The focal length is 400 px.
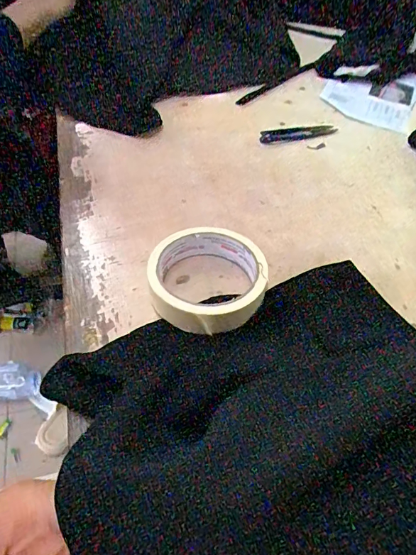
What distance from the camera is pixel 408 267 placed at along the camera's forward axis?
1.204 feet

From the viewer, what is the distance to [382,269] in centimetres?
36.3

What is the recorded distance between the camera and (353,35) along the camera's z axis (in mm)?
569

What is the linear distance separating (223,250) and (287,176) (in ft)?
0.480

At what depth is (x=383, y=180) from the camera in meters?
0.448

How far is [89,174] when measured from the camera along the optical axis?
1.365ft

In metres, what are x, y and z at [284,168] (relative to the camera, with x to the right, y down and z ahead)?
(0.086, -0.122, 0.450)

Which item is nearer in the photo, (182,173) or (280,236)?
(280,236)

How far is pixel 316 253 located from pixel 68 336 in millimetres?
228

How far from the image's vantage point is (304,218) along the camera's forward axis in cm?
40.1

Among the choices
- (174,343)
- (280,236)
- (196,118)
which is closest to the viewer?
(174,343)

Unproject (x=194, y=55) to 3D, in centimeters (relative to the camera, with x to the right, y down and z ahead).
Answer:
(-1.9, -31.2, 56.2)

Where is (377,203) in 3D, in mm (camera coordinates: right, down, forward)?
(178, -78, 422)

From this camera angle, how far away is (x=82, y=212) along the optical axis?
15.45 inches

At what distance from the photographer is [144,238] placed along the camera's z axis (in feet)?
1.230

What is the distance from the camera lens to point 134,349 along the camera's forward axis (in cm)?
30.0

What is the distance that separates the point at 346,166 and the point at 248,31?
312mm

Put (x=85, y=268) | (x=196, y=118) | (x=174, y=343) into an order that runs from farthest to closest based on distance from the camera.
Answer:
1. (x=196, y=118)
2. (x=85, y=268)
3. (x=174, y=343)

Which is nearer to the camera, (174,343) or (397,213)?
(174,343)

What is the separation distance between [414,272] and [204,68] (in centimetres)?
44.4

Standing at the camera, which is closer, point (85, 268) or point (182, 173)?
point (85, 268)

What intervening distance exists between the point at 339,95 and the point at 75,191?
392 millimetres

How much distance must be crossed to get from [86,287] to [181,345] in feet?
0.315
